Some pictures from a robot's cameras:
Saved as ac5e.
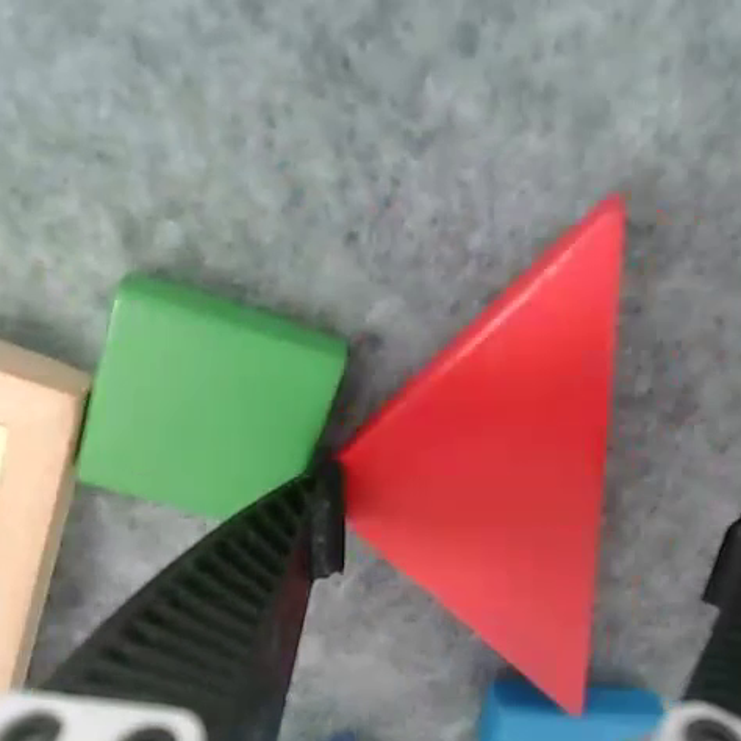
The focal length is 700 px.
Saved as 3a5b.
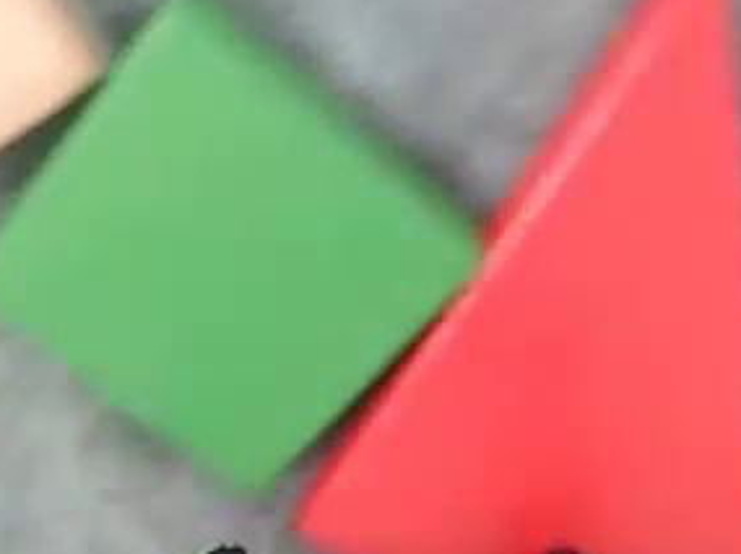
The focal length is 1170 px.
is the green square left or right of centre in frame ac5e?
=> Left.
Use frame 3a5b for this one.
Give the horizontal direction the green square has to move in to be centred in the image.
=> Right.
